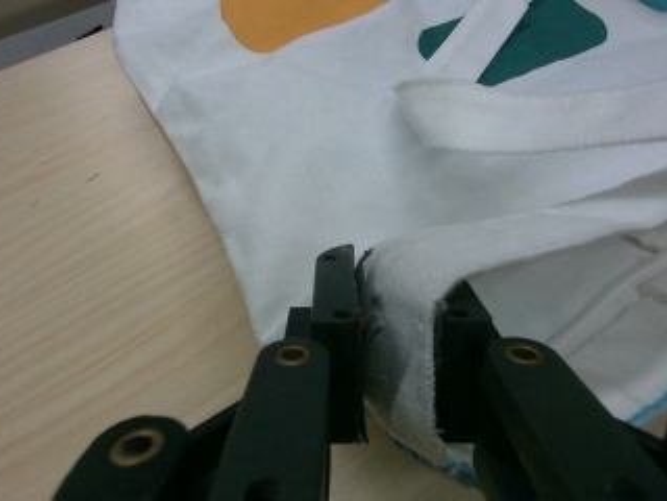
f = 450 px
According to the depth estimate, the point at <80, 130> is 0.292 meters from the camera.
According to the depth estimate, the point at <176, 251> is 0.212 meters from the camera.
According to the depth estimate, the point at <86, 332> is 0.189 meters from the camera.
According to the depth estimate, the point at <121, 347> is 0.182 meters from the camera.
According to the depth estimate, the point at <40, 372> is 0.179 meters from the camera.
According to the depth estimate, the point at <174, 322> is 0.186 meters from the camera.
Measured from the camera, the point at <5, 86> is 0.346 meters away.
